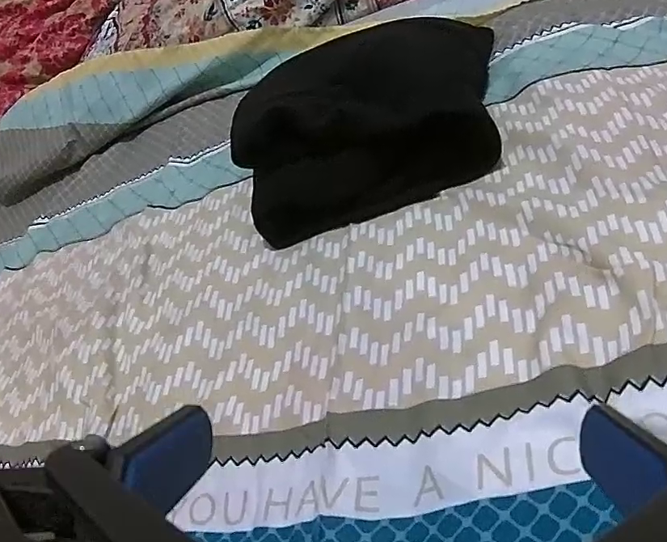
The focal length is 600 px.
distance camera the spot at pixel [192, 190]
(Unit: millimetres)
572 millimetres.
Measure the straight-line distance from the spot at pixel [483, 258] to the spot at pixel [292, 321]. (Unit: millimetres)
123 millimetres.
the depth at the spot at pixel [292, 321]? (Unit: millimetres)
373 millimetres.
Say the depth of the spot at pixel [115, 280]. (Unit: millimetres)
494 millimetres.
Pick the farther one: the spot at pixel [483, 258] or the spot at pixel [440, 458].
The spot at pixel [483, 258].
I want the one farther from the camera, the spot at pixel [69, 353] or the spot at pixel [234, 390].
The spot at pixel [69, 353].
